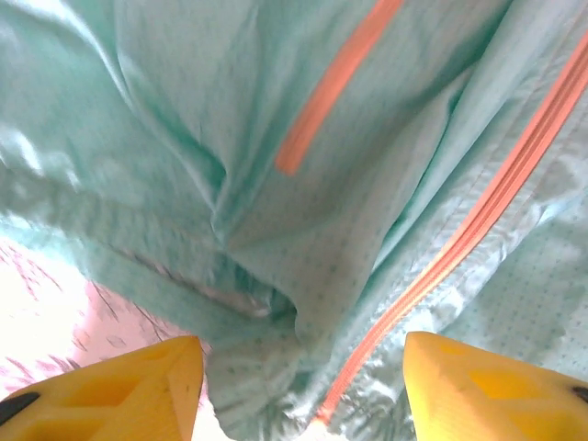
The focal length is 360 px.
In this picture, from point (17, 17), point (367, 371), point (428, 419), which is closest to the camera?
point (428, 419)

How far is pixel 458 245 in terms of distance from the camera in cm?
17.2

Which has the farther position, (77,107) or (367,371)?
(367,371)

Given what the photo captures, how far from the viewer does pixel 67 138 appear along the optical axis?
0.157 meters

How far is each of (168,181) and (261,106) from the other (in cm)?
5.5

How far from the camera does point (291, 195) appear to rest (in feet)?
0.545

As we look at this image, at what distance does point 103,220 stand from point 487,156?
0.182 metres

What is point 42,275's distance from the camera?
17.1cm

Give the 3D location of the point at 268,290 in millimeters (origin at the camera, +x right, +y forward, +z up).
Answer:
(-15, 185, -36)

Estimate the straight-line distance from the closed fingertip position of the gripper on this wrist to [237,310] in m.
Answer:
0.104

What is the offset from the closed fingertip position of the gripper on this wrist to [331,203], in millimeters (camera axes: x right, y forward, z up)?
(14, 75, 43)

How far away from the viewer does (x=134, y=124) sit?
0.519ft

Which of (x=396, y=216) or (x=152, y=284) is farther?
(x=152, y=284)

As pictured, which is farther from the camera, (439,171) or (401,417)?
(401,417)

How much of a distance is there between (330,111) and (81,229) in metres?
0.127

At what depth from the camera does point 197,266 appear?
0.179 meters

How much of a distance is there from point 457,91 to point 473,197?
49mm

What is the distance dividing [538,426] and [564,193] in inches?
6.04

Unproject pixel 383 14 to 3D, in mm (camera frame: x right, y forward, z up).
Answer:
(40, 163, 95)

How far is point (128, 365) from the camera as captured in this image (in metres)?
0.075

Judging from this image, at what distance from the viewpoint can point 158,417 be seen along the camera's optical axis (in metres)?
0.068

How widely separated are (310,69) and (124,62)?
0.079 meters

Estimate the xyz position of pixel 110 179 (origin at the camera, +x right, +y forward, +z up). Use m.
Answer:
(-0.085, 0.162, 0.019)

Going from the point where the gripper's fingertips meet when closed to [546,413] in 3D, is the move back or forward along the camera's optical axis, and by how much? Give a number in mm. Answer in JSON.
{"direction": "back", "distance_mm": 35}

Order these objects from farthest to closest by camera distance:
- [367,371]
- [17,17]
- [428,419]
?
[367,371]
[17,17]
[428,419]

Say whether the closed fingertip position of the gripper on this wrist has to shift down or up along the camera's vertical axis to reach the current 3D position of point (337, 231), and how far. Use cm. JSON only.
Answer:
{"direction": "up", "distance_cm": 3.0}

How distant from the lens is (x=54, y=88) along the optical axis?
15.6 centimetres
